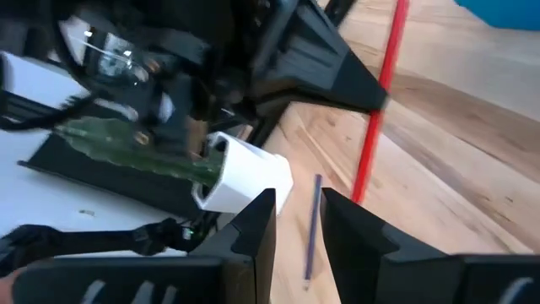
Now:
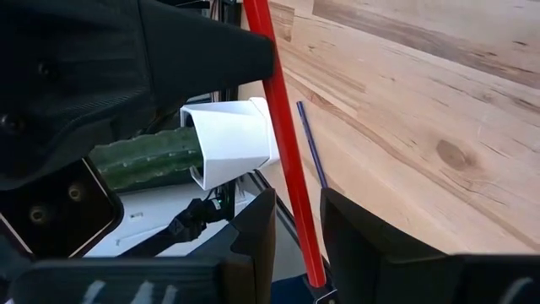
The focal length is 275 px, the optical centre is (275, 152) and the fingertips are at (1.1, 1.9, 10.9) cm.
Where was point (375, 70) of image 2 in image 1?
[394, 175]
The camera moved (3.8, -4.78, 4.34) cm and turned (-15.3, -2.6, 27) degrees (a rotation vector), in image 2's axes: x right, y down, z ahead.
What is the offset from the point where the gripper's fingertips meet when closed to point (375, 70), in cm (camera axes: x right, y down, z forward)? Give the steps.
Same point in image 1: (394, 175)
Lens distortion: small
With the camera's turn undone = (394, 175) rotated by (15.3, 2.6, -27) degrees = (394, 39)
Shift in y = 39 - 70 = -31 px
Pixels from centre = 39 - 152 = -113 px
Depth = (focal length * move down - pixels from centre * move ahead) / shift = (275 * (-4.78) - (-113) * 4.34) / (-31) = (-1314.5 - (-490.42)) / (-31) = -824.08 / (-31) = 26.6 cm
Right of the camera = (x - centre x) * depth / focal length = (375 - 275) * 26.6 / 275 = 9.7 cm
Down from the camera = (y - centre y) * depth / focal length = (70 - 152) * 26.6 / 275 = -7.9 cm
Offset = (right, down, depth) - fingertips = (9.7, -7.9, 26.6) - (1.1, 1.9, 10.9) = (8.6, -9.8, 15.7) cm
Between the fingers? no
